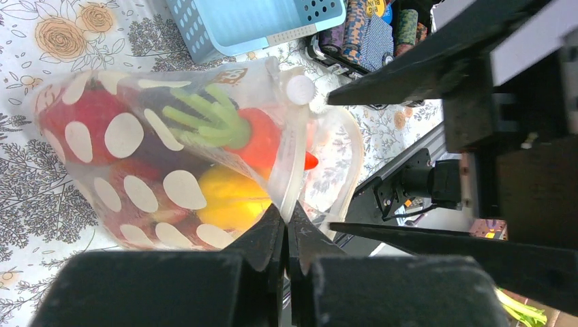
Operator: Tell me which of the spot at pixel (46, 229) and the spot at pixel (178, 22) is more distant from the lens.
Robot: spot at pixel (178, 22)
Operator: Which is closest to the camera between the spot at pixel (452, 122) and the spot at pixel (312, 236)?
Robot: spot at pixel (312, 236)
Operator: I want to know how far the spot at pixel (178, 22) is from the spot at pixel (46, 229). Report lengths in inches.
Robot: 10.2
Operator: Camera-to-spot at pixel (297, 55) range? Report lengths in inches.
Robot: 17.9
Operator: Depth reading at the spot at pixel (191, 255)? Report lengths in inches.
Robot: 1.3
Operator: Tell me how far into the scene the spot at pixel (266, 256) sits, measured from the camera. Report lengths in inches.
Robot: 3.0
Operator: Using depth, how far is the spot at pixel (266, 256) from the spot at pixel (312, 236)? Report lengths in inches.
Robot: 0.9
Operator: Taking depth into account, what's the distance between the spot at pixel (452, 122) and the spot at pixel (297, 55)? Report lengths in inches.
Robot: 12.7
